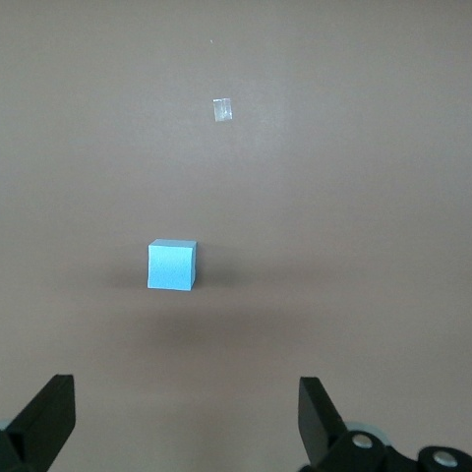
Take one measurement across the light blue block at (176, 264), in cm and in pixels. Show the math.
Actual span ≈ 6.3 cm
Edge pixels: (149, 264), (195, 265)
Apparent span = √((195 − 149)² + (265 − 264)²) = 46 px
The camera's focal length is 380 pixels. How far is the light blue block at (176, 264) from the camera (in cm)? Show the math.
Depth = focal length × actual span ÷ apparent span = 380 × 6.3 ÷ 46 = 52.0 cm
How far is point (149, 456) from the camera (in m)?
0.62
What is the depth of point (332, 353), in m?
0.59
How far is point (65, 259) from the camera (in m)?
0.57
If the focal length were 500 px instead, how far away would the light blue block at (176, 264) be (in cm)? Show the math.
Depth = focal length × actual span ÷ apparent span = 500 × 6.3 ÷ 46 = 68.5 cm
